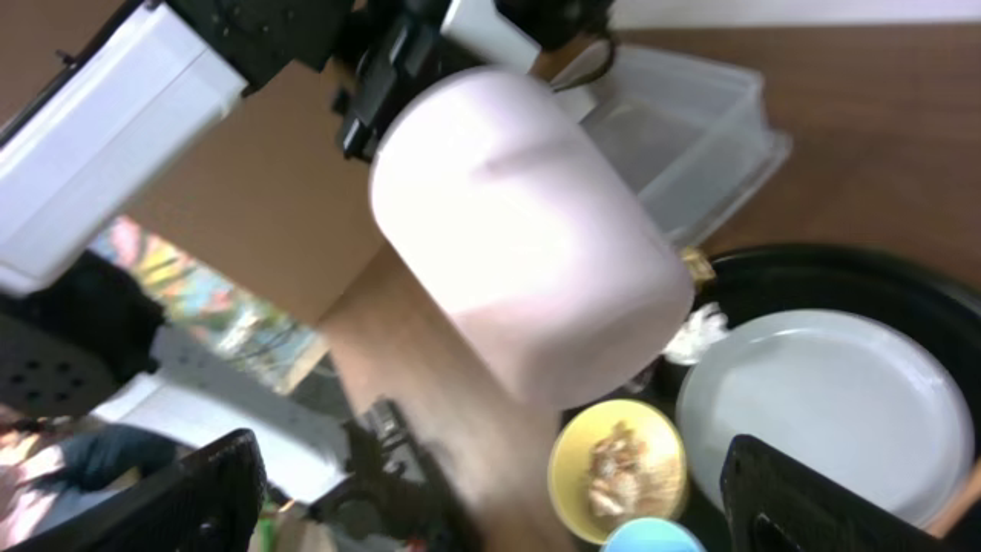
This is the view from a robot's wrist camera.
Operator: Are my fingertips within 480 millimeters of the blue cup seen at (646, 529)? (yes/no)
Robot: yes
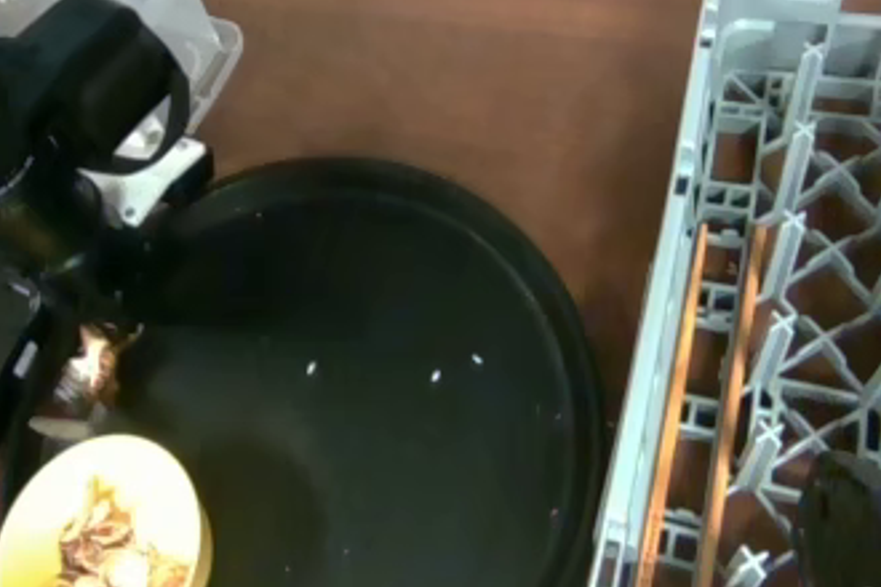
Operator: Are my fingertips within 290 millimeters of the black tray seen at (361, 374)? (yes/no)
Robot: no
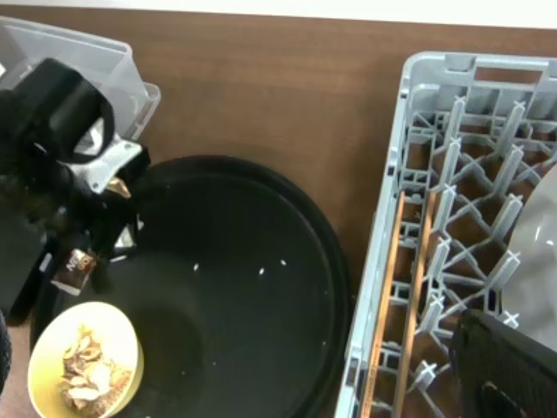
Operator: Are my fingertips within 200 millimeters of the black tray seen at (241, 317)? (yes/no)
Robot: no
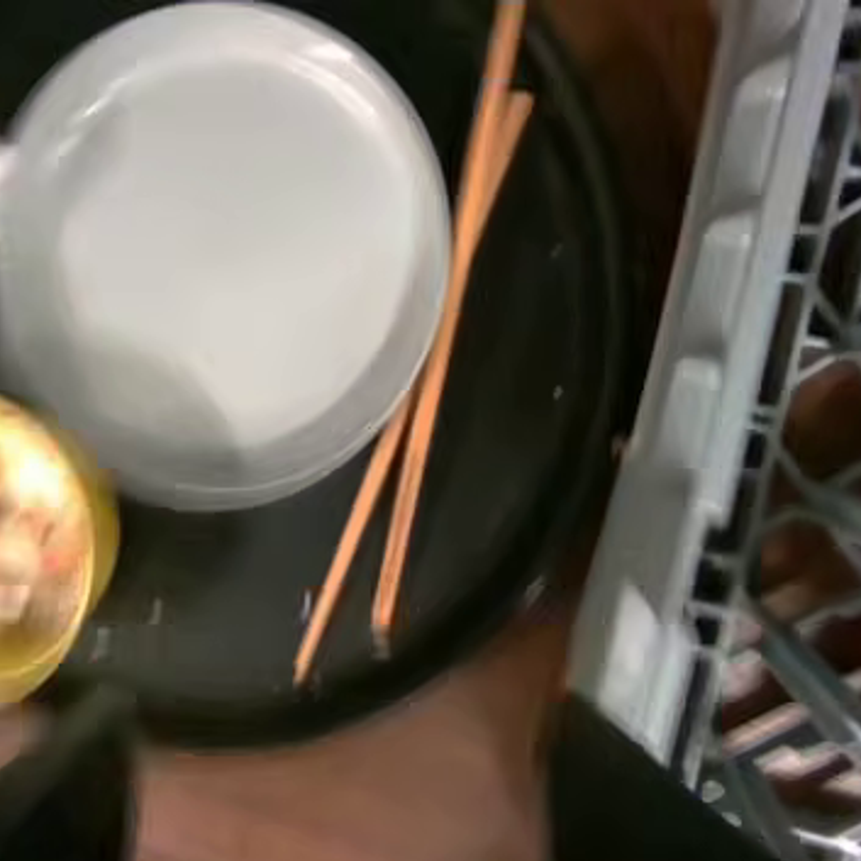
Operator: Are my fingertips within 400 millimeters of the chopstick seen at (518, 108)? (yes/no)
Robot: yes
